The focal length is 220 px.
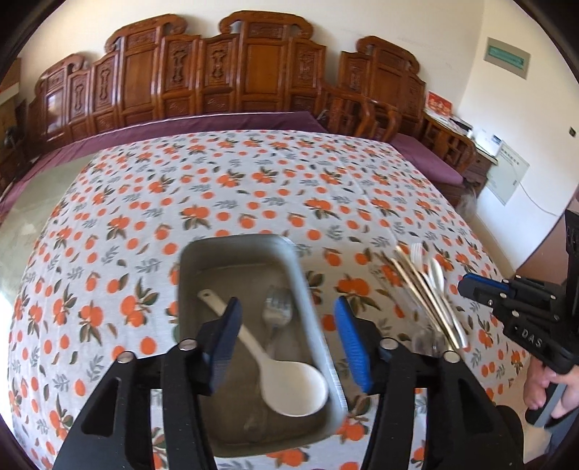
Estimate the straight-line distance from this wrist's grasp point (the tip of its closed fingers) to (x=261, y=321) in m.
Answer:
0.112

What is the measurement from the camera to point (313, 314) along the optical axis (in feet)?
0.621

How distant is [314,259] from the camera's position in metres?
0.297

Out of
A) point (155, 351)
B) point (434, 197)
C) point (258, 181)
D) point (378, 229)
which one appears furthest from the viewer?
point (434, 197)

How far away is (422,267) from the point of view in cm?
31.3

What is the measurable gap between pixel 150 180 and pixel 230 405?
41.2 cm

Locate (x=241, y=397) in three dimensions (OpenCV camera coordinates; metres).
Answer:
(-0.045, 0.143, 0.171)

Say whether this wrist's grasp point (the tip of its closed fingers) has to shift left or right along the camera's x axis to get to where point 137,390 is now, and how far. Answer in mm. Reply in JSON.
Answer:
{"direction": "left", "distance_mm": 53}

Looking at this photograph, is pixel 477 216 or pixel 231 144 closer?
pixel 231 144

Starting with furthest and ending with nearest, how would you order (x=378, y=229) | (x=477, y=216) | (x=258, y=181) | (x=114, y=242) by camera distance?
(x=477, y=216) > (x=258, y=181) > (x=378, y=229) > (x=114, y=242)

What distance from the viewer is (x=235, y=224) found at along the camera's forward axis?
31.8 cm

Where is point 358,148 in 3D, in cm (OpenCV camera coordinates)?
(20.7, -29.1, 59.7)

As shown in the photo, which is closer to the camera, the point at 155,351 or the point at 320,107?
the point at 155,351

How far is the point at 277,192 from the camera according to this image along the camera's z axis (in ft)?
1.259

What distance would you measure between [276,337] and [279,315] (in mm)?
25

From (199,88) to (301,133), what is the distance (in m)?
0.775

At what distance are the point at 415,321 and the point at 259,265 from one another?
22.1 centimetres

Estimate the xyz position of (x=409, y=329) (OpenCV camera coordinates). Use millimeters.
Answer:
(155, 108, 242)

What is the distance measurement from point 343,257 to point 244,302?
5.92 inches

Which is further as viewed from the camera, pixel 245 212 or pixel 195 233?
pixel 245 212

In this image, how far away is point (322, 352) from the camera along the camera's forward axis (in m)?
0.172

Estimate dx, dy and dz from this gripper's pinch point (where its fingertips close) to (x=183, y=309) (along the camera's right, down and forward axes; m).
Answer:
(-0.099, 0.025, 0.055)

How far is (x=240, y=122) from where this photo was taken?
0.902 m

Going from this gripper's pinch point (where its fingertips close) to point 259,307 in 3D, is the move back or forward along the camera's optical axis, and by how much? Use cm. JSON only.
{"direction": "forward", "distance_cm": 10.9}

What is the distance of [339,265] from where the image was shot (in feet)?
0.972

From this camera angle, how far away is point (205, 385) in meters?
0.061

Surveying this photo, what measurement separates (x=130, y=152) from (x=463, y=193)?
1990mm
